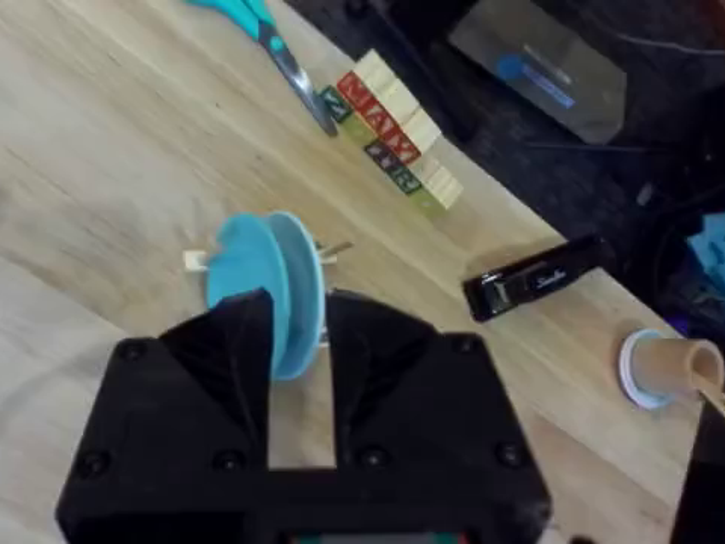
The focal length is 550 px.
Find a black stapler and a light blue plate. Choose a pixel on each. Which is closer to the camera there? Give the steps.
Black stapler: at (511, 286), depth ≈ 48.4 cm
Light blue plate: at (296, 244), depth ≈ 35.2 cm
Depths: 35.2 < 48.4
Closer to the camera: light blue plate
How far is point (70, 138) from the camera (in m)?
0.406
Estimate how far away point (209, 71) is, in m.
0.455
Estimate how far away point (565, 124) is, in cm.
177.8
